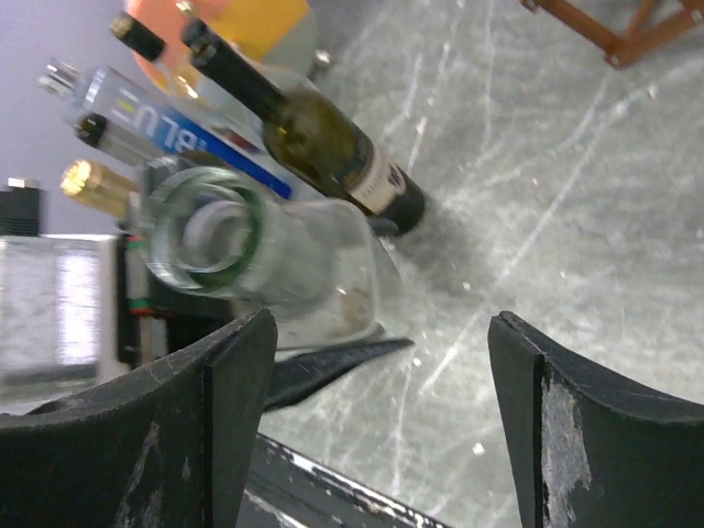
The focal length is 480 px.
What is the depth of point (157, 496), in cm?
7.8
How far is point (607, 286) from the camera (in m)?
0.430
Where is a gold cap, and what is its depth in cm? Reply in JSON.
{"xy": [95, 186], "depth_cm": 30.2}
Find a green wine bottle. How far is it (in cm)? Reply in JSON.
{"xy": [315, 142], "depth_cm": 41.3}
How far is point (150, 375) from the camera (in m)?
0.092
